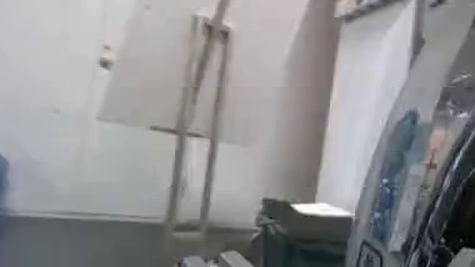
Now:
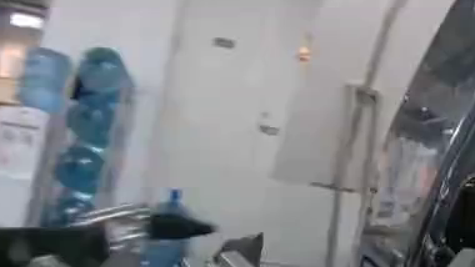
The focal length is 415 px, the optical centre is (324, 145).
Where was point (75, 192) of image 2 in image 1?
out of view
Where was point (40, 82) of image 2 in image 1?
out of view
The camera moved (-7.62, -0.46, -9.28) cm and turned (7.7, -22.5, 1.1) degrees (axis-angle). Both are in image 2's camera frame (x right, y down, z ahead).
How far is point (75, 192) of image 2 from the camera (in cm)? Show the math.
Match in image 1: out of view, so can't triangulate
Depth: about 127.4 cm
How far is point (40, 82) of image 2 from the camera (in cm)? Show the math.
Match in image 1: out of view, so can't triangulate
Depth: about 126.6 cm
